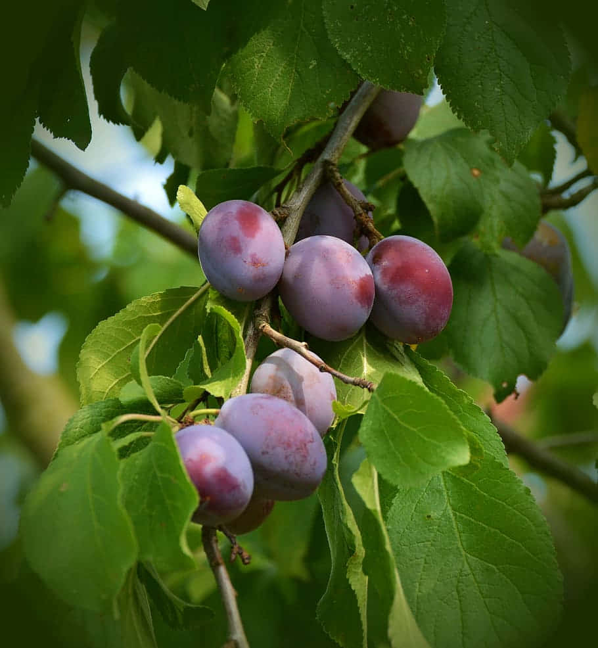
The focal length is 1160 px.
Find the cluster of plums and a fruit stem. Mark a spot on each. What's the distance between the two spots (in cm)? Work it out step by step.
Cluster of plums: pixel (324, 307), depth: about 45.9 cm
Fruit stem: pixel (310, 355), depth: about 43.2 cm
Difference across the image: about 1.9 cm
Depth difference = 45.9 - 43.2 = 2.7 cm
Distance = sqrt(difference across the image^2 + depth difference^2) = sqrt(1.9^2 + 2.7^2) = 3.3 cm
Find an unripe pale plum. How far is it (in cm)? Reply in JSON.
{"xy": [276, 445], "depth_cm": 40.6}
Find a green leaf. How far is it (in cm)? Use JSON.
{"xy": [81, 526], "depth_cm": 38.1}
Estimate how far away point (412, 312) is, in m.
0.47
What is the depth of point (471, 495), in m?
0.47
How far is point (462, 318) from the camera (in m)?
0.66
